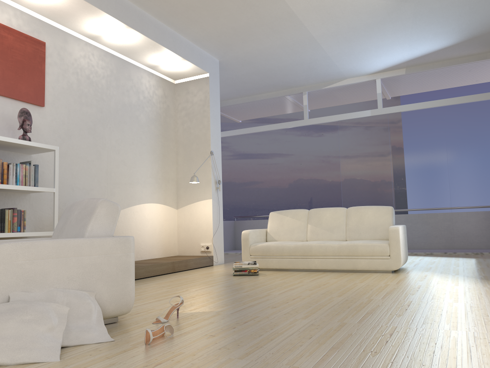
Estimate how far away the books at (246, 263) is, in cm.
550.9
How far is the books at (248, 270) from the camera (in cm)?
549.6
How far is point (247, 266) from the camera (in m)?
5.486
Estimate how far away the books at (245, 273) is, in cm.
549.5
